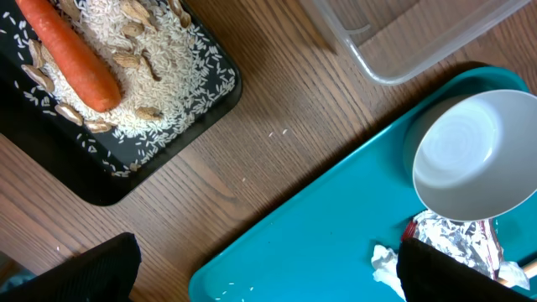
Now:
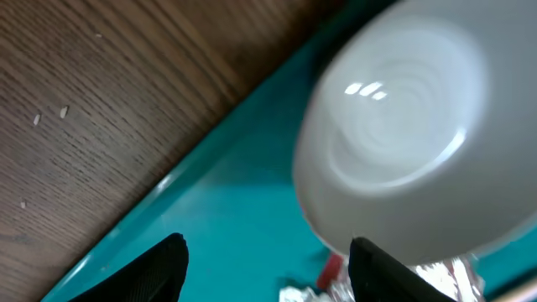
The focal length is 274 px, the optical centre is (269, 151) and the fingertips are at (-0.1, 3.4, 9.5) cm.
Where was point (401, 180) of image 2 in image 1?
[453, 179]
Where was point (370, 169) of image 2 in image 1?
[437, 172]
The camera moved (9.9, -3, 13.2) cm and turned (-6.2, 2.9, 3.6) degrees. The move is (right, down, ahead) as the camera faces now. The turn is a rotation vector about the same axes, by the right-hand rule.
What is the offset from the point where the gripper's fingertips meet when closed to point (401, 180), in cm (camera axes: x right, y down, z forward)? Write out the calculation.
Same point in image 1: (453, 179)
Lens distortion: small
With the camera's turn undone = (453, 179) rotated by (6.2, -2.9, -3.6) degrees = (433, 138)
Shift in y = 138 - 180 = -42 px
Pixels from centre = 138 - 151 = -13 px
Depth = (focal length × move down - pixels from centre × move ahead) / shift = (274 × (-3) - (-13) × 13.2) / (-42) = (-822 - (-171.6)) / (-42) = -650.4 / (-42) = 15.5 cm
Right of the camera = (x - centre x) × depth / focal length = (401 - 269) × 15.5 / 274 = 7.5 cm
Down from the camera = (y - centre y) × depth / focal length = (180 - 151) × 15.5 / 274 = 1.6 cm
Offset = (right, down, depth) - fingertips = (7.5, 1.6, 15.5) - (-0.1, 3.4, 9.5) = (7.6, -1.8, 6.0) cm
Is that point where the fingertips would close? no
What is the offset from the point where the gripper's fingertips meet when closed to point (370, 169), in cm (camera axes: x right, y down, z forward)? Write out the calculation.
Same point in image 1: (437, 172)
Lens distortion: small
With the camera's turn undone = (437, 172) rotated by (6.2, -2.9, -3.6) degrees = (418, 132)
Shift in x = 418 - 370 = 48 px
Pixels from centre = 418 - 269 = 149 px
Depth = (focal length × move right - pixels from centre × move ahead) / shift = (274 × 9.9 - 149 × 13.2) / 48 = (2712.6 - 1966.8) / 48 = 745.8 / 48 = 15.5 cm
Right of the camera = (x - centre x) × depth / focal length = (370 - 269) × 15.5 / 274 = 5.7 cm
Down from the camera = (y - centre y) × depth / focal length = (169 - 151) × 15.5 / 274 = 1.0 cm
Offset = (right, down, depth) - fingertips = (5.7, 1.0, 15.5) - (-0.1, 3.4, 9.5) = (5.8, -2.4, 6.0) cm
Is that point where the fingertips would close? no
